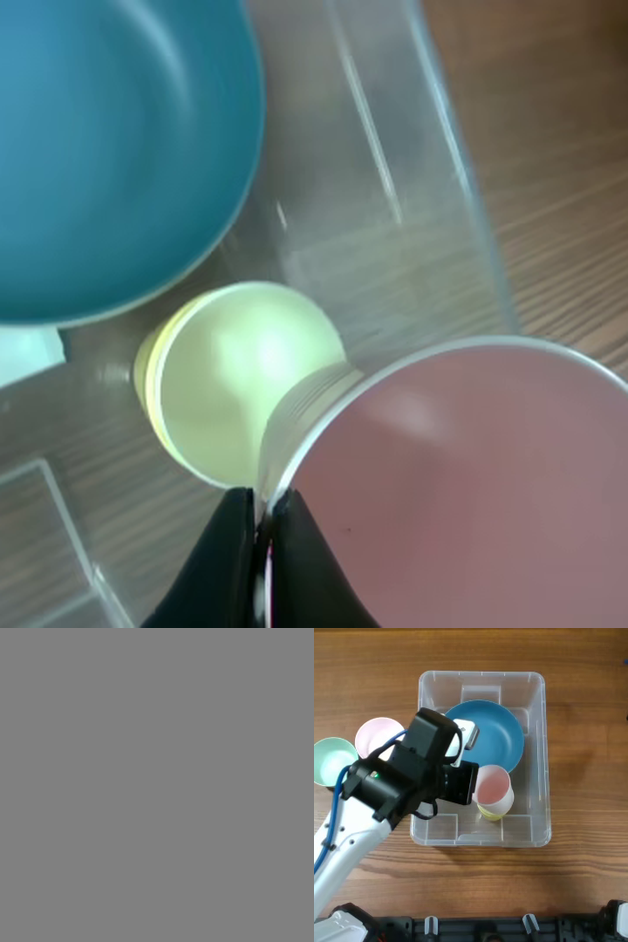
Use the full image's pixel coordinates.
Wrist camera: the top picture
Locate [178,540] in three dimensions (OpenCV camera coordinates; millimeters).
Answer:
(-74, 122, 301)

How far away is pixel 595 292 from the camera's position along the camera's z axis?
1.522ft

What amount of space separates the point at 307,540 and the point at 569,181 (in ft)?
1.478

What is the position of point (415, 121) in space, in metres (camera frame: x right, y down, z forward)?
(0.068, -0.130, 0.388)

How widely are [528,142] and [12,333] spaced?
0.377 m

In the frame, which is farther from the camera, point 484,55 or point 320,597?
point 484,55

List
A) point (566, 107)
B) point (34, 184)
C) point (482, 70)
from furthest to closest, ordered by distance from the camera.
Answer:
point (566, 107) → point (482, 70) → point (34, 184)

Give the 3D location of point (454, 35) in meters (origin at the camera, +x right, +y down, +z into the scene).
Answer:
(0.098, -0.197, 0.408)

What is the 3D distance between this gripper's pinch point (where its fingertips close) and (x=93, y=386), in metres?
0.216

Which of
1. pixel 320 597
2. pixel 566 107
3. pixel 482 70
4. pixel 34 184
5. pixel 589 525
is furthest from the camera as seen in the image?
pixel 566 107

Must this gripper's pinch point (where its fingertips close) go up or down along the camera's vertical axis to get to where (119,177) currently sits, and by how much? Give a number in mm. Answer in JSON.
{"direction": "up", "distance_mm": 99}

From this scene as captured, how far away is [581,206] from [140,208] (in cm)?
35.4

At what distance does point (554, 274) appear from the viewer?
44.3 cm

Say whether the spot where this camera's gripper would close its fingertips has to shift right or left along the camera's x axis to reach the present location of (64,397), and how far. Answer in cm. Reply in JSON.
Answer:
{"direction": "left", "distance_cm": 11.7}

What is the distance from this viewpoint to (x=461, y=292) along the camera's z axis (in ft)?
1.311

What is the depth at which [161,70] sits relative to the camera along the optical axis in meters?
0.270

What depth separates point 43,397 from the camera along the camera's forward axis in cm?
27.2

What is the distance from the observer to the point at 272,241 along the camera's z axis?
0.335 meters

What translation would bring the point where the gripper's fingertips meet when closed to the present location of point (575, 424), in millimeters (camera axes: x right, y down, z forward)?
(67, -9, 37)

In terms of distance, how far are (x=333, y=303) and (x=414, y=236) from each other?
77 mm

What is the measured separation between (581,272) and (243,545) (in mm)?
446

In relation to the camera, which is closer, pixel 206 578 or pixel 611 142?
pixel 206 578

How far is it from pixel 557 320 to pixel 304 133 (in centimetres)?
24.0

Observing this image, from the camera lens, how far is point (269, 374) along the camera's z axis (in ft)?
0.716

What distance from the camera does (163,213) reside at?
0.260 meters

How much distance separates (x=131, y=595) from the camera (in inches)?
11.34

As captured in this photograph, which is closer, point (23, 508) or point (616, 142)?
point (23, 508)
